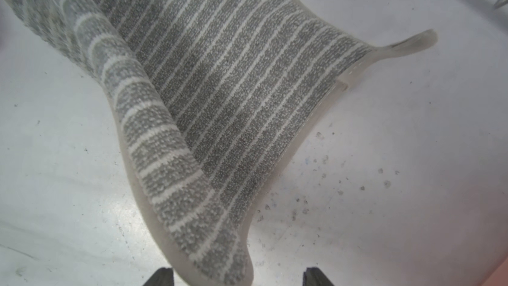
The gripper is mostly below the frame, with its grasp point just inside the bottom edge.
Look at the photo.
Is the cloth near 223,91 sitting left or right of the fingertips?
Left
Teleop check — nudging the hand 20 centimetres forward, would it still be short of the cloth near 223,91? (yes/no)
No
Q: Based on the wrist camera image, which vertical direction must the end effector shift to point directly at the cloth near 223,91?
Up
